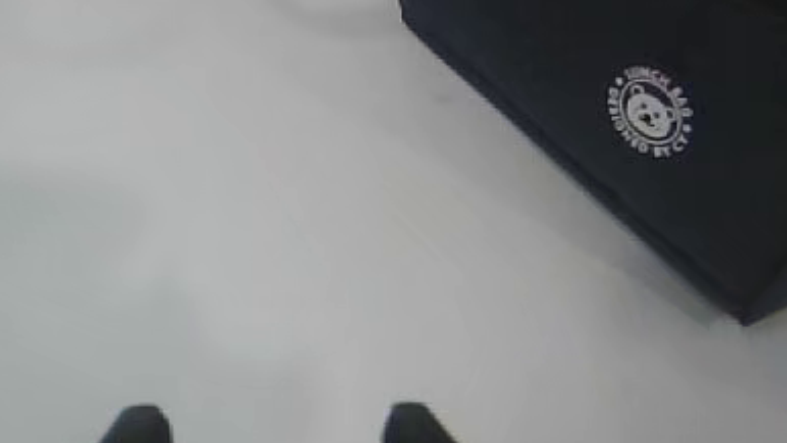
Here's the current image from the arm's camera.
Does the small white round logo have to shift right or left so it's in the horizontal middle of the photo?
Left.
From this view, does the small white round logo appear wider than 7 centimetres?
No.
